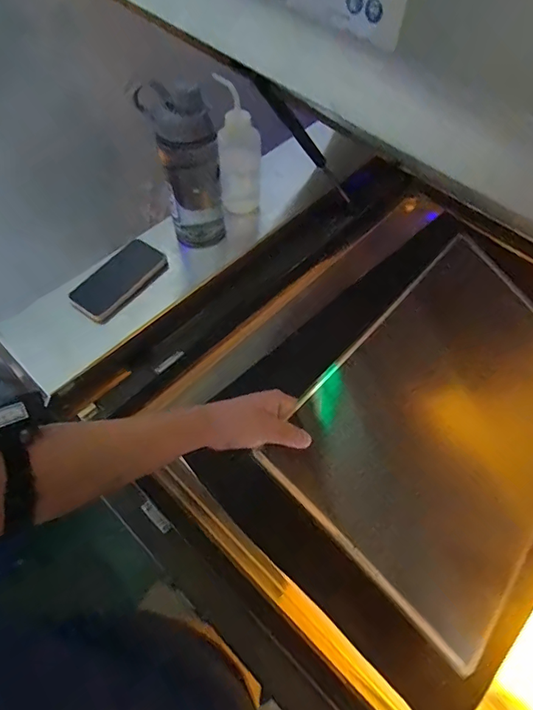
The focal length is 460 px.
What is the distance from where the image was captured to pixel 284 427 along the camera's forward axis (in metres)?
0.49

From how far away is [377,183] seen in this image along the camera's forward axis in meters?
0.92

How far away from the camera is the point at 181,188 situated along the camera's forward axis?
72.4cm

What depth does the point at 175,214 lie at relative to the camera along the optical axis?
756 mm

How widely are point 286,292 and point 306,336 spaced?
89 mm

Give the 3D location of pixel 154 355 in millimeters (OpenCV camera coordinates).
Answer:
(-178, 0, 728)

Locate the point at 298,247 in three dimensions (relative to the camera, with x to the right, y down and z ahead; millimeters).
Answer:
(57, -194, 819)

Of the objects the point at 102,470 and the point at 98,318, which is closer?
the point at 102,470

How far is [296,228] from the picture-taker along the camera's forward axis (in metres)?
0.82

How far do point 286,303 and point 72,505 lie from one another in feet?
1.55

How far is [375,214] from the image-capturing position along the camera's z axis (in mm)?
905

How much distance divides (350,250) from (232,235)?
0.733 ft

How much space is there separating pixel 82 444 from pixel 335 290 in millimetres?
517

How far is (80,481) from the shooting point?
460 millimetres

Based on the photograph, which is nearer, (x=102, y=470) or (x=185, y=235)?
(x=102, y=470)

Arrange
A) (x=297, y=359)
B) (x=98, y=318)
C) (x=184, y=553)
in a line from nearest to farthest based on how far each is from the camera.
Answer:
1. (x=184, y=553)
2. (x=98, y=318)
3. (x=297, y=359)

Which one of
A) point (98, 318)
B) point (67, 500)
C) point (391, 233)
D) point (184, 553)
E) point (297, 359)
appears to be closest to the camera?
point (67, 500)

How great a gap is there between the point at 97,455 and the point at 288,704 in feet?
1.29

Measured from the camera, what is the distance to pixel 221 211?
791 mm

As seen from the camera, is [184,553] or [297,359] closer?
[184,553]

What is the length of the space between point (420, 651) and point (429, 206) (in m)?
0.78

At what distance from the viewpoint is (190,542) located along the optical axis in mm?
602

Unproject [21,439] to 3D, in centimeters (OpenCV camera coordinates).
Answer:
(-22.4, 7.8, 41.8)
